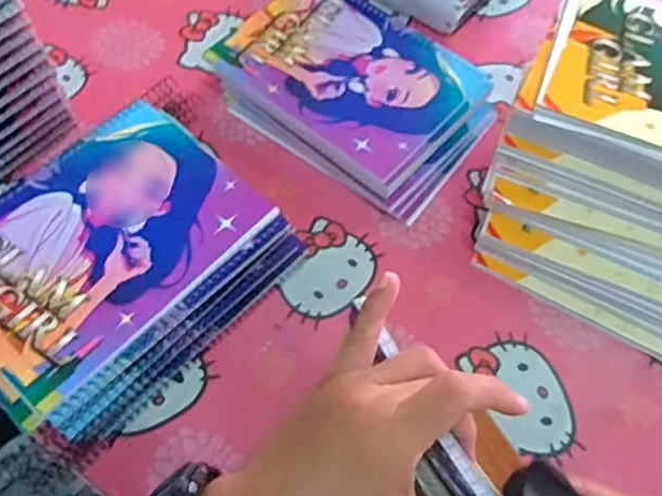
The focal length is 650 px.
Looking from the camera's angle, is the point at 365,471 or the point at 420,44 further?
the point at 420,44

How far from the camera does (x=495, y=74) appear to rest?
615 mm

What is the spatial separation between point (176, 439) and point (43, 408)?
96 mm

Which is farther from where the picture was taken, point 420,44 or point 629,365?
point 420,44

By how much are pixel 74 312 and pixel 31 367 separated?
1.61 inches

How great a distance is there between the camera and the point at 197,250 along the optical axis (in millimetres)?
438

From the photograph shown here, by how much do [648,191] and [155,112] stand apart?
0.37 m

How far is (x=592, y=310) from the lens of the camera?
1.607 ft

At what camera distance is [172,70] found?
23.74 inches

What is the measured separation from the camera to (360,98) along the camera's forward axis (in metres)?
0.54

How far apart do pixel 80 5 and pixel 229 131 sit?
219mm

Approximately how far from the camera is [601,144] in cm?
44.0

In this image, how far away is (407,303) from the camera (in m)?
0.49

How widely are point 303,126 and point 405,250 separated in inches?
5.09

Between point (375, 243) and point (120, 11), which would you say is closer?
point (375, 243)

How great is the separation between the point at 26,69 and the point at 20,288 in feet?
0.59

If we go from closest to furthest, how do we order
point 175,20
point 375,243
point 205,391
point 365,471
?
point 365,471 < point 205,391 < point 375,243 < point 175,20

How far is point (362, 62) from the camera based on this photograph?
553 mm

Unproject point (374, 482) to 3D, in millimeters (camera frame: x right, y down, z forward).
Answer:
(18, 97, 271)

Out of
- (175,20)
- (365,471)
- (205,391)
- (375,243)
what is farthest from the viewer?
(175,20)

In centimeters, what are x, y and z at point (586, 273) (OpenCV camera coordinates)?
(19.0, 1.8, 48.3)

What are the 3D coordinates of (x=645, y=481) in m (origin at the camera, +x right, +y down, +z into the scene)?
(0.212, 0.157, 0.440)

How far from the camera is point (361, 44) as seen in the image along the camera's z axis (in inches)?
22.15
